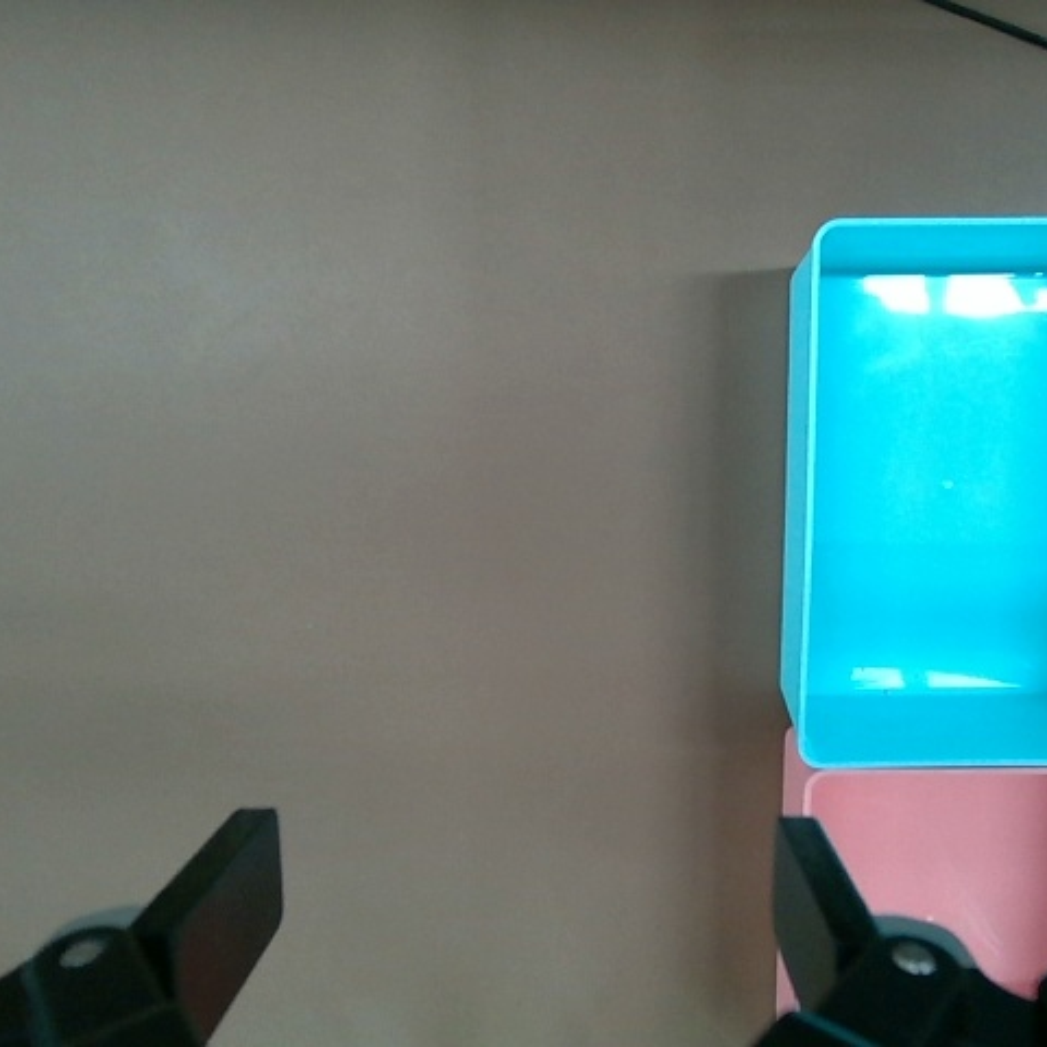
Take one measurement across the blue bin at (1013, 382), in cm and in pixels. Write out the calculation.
Physical span ≈ 32.4 cm
Opposite edges: (1006, 765), (1020, 220)
Span in the image = √((1020 - 1006)² + (765 - 220)²) = 545 px
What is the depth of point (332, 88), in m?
0.552
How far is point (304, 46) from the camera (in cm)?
54.8
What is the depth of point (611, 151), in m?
0.554
